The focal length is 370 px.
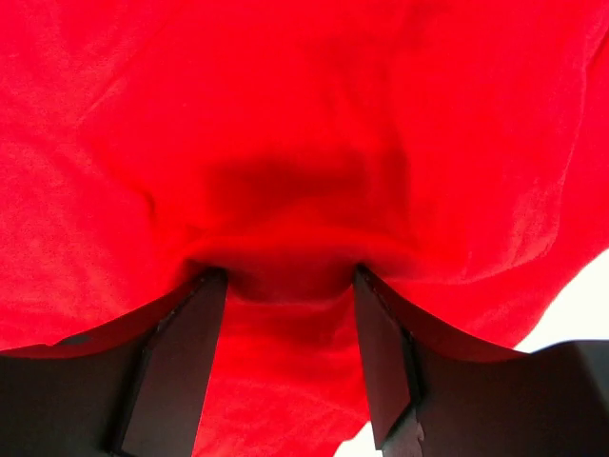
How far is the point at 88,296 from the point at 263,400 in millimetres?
115

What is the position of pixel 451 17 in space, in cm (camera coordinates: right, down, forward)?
(4.4, -6.4, 11.0)

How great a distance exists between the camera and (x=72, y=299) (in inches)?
7.32

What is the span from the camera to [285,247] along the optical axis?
5.85 inches

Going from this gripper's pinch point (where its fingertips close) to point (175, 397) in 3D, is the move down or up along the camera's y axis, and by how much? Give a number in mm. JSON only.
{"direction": "down", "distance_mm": 24}

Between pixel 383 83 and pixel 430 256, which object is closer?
pixel 383 83

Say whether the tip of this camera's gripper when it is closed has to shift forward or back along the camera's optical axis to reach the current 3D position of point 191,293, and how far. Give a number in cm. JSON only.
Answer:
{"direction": "back", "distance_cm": 4.0}

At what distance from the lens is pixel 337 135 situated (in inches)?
5.18

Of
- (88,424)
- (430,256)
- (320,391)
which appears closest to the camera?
(88,424)

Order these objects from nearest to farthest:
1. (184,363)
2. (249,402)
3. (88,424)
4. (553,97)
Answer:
(88,424)
(184,363)
(553,97)
(249,402)

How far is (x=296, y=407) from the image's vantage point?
9.08 inches

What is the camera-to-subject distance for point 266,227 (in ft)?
0.495

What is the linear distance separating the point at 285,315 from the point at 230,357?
4.0 cm

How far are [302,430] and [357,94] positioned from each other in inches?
8.51

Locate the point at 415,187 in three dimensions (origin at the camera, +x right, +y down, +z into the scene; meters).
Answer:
(0.042, -0.018, 0.141)

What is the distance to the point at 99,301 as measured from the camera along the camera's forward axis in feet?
0.610

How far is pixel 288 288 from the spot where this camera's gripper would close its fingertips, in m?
0.015

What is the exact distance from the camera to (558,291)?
16.9 centimetres

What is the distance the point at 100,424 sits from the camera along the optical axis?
0.205 ft

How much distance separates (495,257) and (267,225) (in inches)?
3.70

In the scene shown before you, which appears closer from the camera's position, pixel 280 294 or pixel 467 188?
pixel 467 188

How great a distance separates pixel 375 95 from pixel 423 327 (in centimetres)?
7.8

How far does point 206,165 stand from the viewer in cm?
13.9

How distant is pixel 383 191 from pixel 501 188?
0.044 m

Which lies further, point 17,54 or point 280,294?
point 280,294

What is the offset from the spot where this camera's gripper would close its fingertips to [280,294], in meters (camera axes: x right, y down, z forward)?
(-0.005, 0.010, 0.017)

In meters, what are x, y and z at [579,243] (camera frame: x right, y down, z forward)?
(0.116, 0.004, 0.156)
